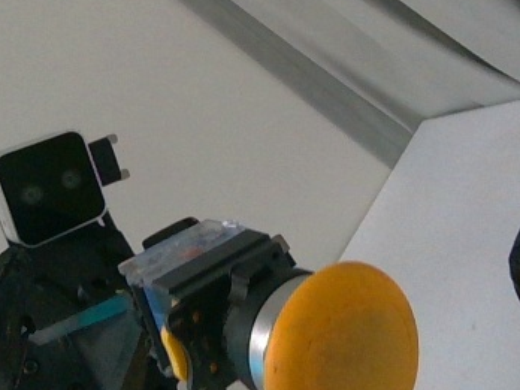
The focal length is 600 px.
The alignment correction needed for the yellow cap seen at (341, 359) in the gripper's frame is 27 mm right and 54 mm down.
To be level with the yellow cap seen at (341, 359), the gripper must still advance 20 mm.
